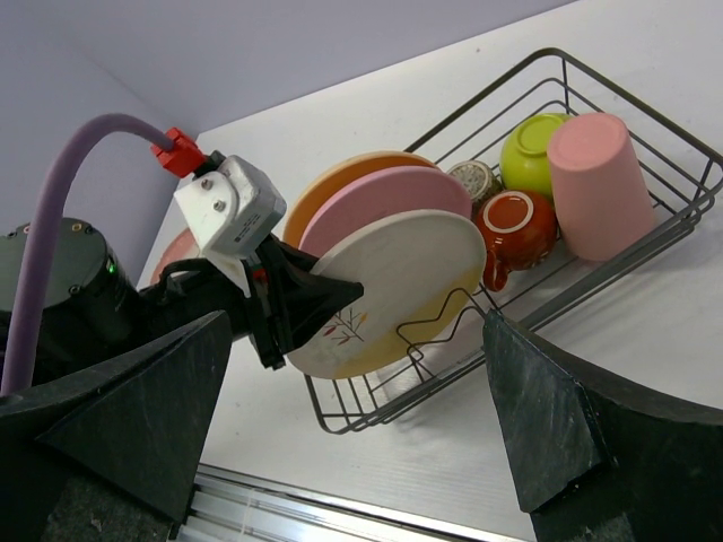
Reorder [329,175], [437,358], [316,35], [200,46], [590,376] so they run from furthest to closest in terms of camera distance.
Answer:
[200,46]
[316,35]
[437,358]
[329,175]
[590,376]

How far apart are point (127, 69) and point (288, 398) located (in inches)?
31.12

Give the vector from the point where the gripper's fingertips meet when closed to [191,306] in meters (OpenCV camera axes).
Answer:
(-0.106, 0.005, 0.127)

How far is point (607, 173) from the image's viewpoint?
1.146 feet

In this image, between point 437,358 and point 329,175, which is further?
point 437,358

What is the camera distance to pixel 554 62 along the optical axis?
0.610 m

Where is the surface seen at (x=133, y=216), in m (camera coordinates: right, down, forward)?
(-0.518, -0.115, 0.967)

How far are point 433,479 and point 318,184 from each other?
1.044 feet

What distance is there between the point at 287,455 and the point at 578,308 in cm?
38.6

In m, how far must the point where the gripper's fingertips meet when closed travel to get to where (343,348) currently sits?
0.285

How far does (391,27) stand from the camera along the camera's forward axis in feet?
2.399

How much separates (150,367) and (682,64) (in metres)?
0.640

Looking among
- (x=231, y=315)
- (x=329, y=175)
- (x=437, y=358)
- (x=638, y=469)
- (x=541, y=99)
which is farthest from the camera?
(x=541, y=99)

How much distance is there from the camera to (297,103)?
2.960ft

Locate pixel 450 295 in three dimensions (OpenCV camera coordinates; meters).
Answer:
(0.079, 0.026, 0.439)

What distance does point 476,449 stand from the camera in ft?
1.457

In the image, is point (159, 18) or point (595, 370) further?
point (159, 18)

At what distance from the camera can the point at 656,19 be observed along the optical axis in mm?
555

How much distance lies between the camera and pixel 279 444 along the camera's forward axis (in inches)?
22.37

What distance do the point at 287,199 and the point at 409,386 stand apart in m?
0.420

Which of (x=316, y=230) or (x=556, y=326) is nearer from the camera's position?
(x=316, y=230)

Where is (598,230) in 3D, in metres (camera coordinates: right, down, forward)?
(0.209, -0.035, 0.404)

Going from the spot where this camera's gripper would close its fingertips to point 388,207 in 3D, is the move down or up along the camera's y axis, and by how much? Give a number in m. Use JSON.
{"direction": "up", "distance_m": 0.077}

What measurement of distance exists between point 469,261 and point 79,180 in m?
0.836

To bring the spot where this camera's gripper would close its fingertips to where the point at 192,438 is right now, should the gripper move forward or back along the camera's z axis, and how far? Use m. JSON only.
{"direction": "back", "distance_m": 0.029}

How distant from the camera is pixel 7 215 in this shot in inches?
30.40

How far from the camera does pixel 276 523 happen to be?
519 millimetres
